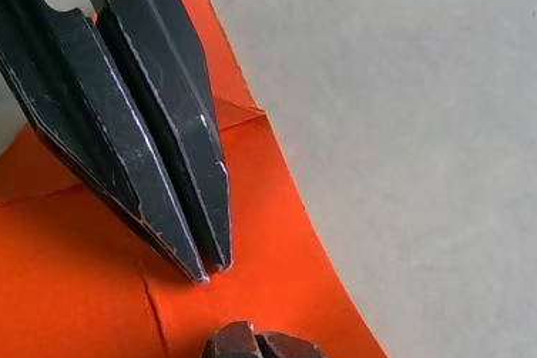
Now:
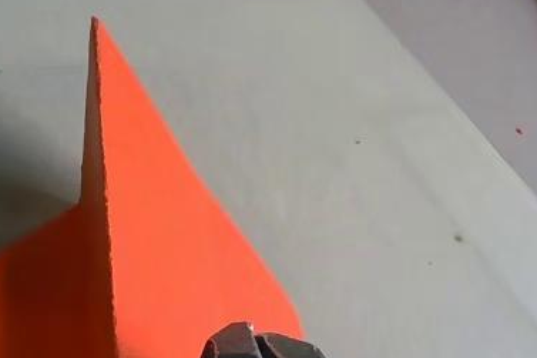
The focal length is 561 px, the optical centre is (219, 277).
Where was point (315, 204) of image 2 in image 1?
out of view
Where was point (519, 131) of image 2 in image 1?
out of view
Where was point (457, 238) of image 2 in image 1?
out of view
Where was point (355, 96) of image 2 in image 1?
out of view
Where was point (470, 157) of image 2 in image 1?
out of view
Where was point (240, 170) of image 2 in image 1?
out of view
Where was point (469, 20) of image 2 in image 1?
out of view
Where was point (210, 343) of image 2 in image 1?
on the gripper
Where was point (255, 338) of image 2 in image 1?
on the gripper
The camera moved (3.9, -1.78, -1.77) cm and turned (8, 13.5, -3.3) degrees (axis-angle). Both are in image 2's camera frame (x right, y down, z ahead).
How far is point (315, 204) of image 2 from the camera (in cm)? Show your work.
In image 1: out of view, so can't triangulate
Depth: about 20.2 cm
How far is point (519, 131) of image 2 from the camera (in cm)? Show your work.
In image 1: out of view, so can't triangulate
Depth: about 26.6 cm
